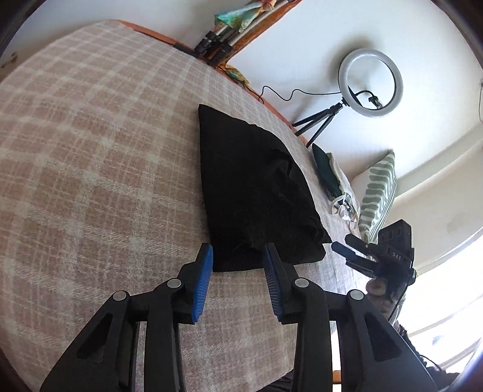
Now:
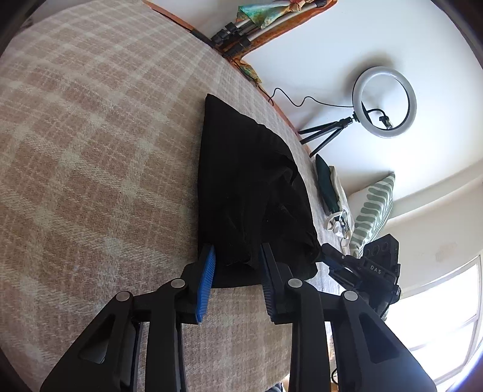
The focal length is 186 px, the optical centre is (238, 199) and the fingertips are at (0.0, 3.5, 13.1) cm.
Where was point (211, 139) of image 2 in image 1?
[209, 145]
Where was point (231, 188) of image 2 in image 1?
[232, 185]
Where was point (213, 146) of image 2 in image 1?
[212, 151]
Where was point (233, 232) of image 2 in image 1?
[238, 222]
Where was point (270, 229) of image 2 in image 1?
[274, 217]
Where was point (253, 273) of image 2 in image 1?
[260, 257]
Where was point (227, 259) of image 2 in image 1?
[233, 246]
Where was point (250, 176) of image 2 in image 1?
[248, 173]
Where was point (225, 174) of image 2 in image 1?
[225, 174]
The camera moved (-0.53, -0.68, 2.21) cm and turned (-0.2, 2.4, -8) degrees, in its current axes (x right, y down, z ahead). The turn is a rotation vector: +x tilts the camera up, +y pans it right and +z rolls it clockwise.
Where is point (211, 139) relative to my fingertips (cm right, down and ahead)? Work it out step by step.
In image 1: (209, 145)
Lens distortion: small
With the camera's turn undone = (209, 145) rotated by (0.2, -2.4, 8) degrees = (209, 140)
Parallax in x = 209 - 211 = -2 px, too small to triangulate
Depth: about 17.0 cm
Right of the camera: about -2.5 cm
Down from the camera: about -5.8 cm
Offset = (right, down, depth) - fingertips = (-2.5, -5.8, 17.0) - (0.0, 3.5, 13.1) = (-2.5, -9.3, 3.9) cm
If I closed now, would that point be between the fingertips? no
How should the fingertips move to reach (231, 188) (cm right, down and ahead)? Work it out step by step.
In image 1: (232, 185)
Lens distortion: small
With the camera's turn undone = (232, 185) rotated by (0.2, -2.4, 8) degrees = (226, 183)
Parallax in x = 226 - 231 = -5 px, too small to triangulate
Depth: about 16.1 cm
Right of the camera = (x - centre x) * depth / focal length = (231 - 238) * 16.1 / 186 = -0.6 cm
Down from the camera = (y - centre y) * depth / focal length = (188 - 199) * 16.1 / 186 = -1.0 cm
Offset = (right, down, depth) - fingertips = (-0.6, -1.0, 16.1) - (0.0, 3.5, 13.1) = (-0.6, -4.5, 3.0) cm
If I closed now, would that point be between the fingertips? no
